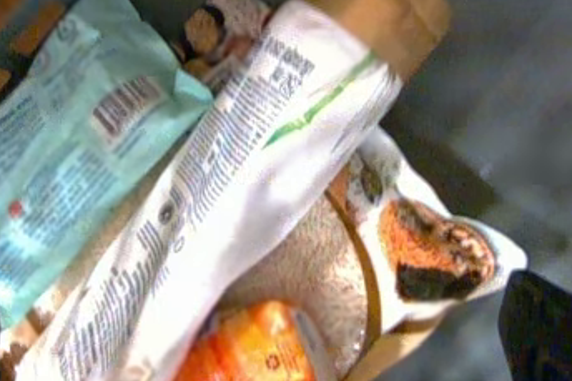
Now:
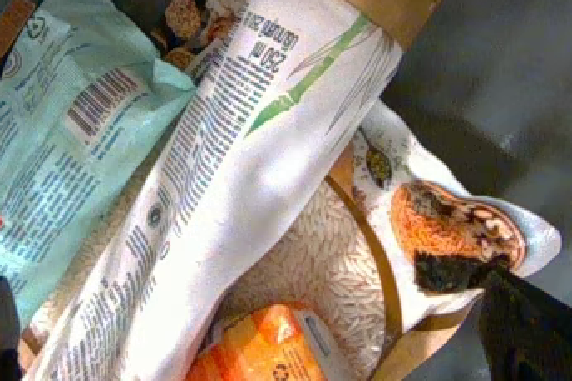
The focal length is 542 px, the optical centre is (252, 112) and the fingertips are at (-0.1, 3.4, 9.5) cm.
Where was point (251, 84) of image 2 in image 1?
[270, 103]
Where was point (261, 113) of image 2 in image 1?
[277, 130]
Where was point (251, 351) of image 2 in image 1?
[246, 341]
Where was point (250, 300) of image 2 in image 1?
[245, 295]
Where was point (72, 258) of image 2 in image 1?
[82, 246]
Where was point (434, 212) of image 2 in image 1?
[417, 228]
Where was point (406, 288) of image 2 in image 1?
[387, 295]
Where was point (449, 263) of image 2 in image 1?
[427, 275]
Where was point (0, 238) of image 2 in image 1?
[20, 223]
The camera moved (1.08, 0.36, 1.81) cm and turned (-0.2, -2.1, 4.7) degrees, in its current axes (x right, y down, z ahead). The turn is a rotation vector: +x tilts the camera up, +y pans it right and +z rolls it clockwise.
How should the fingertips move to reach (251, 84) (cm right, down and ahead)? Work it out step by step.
In image 1: (270, 103)
Lens distortion: small
With the camera's turn undone = (270, 103) rotated by (0.2, 2.1, -4.7) degrees = (289, 99)
Disparity in x = 289 - 251 = 38 px
Pixels from centre = 289 - 252 = 37 px
Depth = (focal length * move right - pixels from centre * move ahead) / disparity = (542 * 1.08 - 37 * 1.81) / 38 = (585.36 - 66.97) / 38 = 518.39 / 38 = 13.6 cm
Right of the camera = (x - centre x) * depth / focal length = (251 - 252) * 13.6 / 542 = 0.0 cm
Down from the camera = (y - centre y) * depth / focal length = (84 - 112) * 13.6 / 542 = -0.7 cm
From the fingertips = (right, down, depth) - fingertips = (0.0, -0.7, 13.6) - (-0.1, 3.4, 9.5) = (0.1, -4.1, 4.1) cm
If I closed now, would that point be between the fingertips? no
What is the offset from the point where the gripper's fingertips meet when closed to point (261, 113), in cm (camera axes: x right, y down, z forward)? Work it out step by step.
In image 1: (277, 130)
Lens distortion: small
With the camera's turn undone = (277, 130) rotated by (0.2, 2.1, -4.7) degrees = (298, 125)
Disparity in x = 298 - 261 = 37 px
Pixels from centre = 298 - 252 = 46 px
Depth = (focal length * move right - pixels from centre * move ahead) / disparity = (542 * 1.08 - 46 * 1.81) / 37 = (585.36 - 83.26) / 37 = 502.1 / 37 = 13.6 cm
Right of the camera = (x - centre x) * depth / focal length = (261 - 252) * 13.6 / 542 = 0.2 cm
Down from the camera = (y - centre y) * depth / focal length = (113 - 112) * 13.6 / 542 = 0.0 cm
From the fingertips = (right, down, depth) - fingertips = (0.2, 0.0, 13.6) - (-0.1, 3.4, 9.5) = (0.3, -3.4, 4.1) cm
If I closed now, would that point be between the fingertips? no
